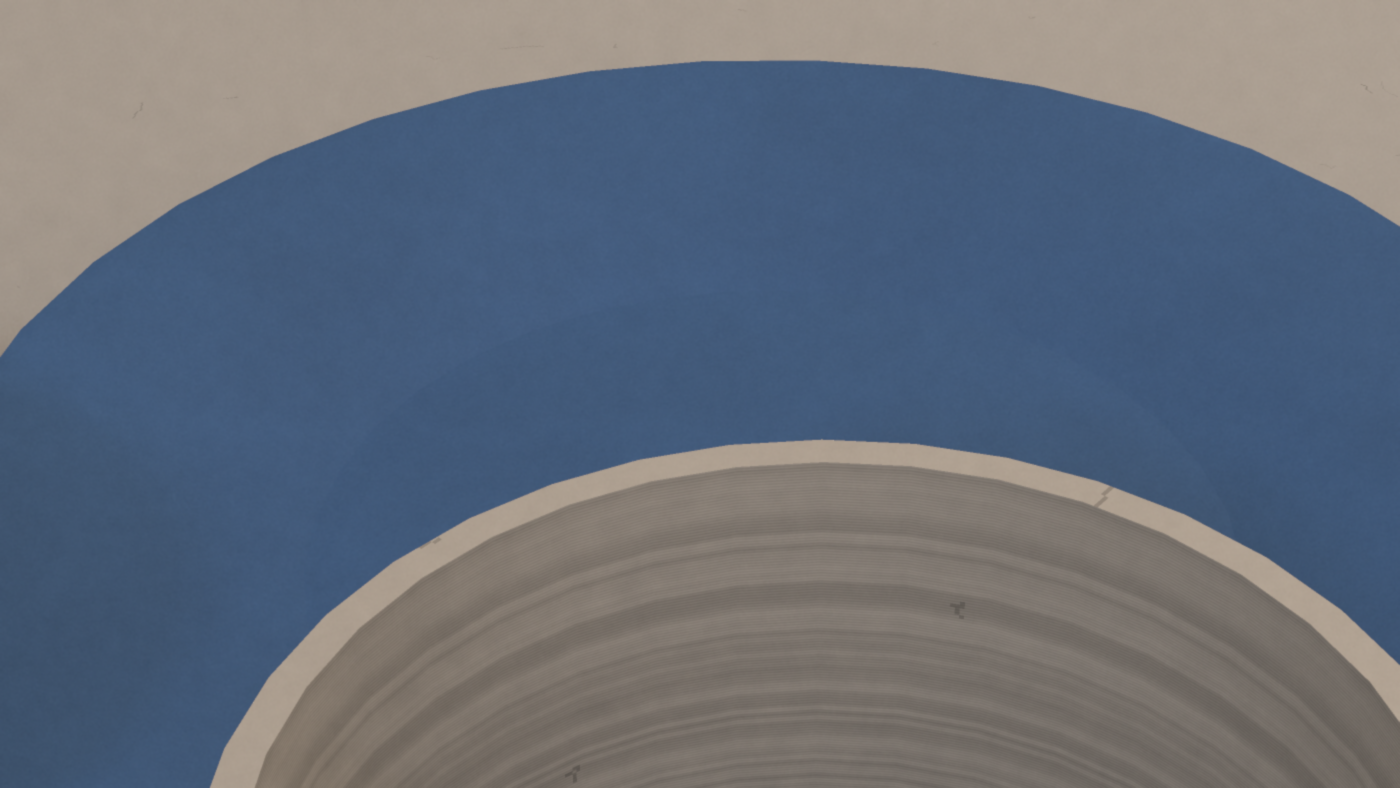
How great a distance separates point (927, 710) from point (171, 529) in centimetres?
17.2

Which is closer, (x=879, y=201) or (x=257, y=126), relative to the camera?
(x=879, y=201)

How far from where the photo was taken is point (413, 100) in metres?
0.474

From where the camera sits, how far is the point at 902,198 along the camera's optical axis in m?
0.418

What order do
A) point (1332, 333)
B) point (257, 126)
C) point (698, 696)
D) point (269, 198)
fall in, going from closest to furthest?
point (698, 696) → point (1332, 333) → point (269, 198) → point (257, 126)

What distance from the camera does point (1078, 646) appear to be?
0.192 m

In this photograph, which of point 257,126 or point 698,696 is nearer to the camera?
point 698,696

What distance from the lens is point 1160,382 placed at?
381 mm

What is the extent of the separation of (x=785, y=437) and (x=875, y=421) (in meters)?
0.015

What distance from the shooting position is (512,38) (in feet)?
1.628

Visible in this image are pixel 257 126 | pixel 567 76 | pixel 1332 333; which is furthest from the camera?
pixel 257 126

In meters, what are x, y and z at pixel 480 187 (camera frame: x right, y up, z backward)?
(-0.038, 0.036, -0.416)

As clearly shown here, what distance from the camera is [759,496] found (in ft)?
0.625

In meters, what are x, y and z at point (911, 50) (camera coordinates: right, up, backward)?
(0.044, 0.071, -0.490)

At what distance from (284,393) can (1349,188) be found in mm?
201

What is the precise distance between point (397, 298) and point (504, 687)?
213 mm

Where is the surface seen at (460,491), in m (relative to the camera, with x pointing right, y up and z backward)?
(-0.036, -0.015, -0.362)

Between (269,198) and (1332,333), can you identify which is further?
(269,198)

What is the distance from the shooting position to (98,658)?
0.316m

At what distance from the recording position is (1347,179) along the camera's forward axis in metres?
0.445

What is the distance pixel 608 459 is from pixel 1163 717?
0.186 m

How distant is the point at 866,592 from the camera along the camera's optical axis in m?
0.196

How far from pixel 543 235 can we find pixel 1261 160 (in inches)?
4.87
